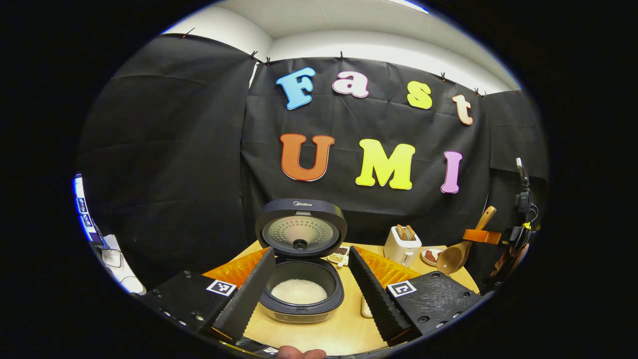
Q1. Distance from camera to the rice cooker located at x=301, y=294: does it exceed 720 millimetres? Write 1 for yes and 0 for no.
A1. 0

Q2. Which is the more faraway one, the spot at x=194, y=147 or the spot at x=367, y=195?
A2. The spot at x=367, y=195

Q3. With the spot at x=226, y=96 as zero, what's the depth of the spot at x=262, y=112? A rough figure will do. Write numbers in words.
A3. One hundred eighty-eight millimetres

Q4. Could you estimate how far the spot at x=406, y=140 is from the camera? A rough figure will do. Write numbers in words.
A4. Seven hundred seventy-one millimetres

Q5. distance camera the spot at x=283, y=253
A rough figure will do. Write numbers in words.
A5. Four hundred six millimetres

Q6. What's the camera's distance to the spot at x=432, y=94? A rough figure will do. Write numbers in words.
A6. Six hundred sixty-one millimetres

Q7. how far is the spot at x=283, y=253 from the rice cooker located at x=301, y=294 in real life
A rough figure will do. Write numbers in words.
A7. One hundred fifty-seven millimetres

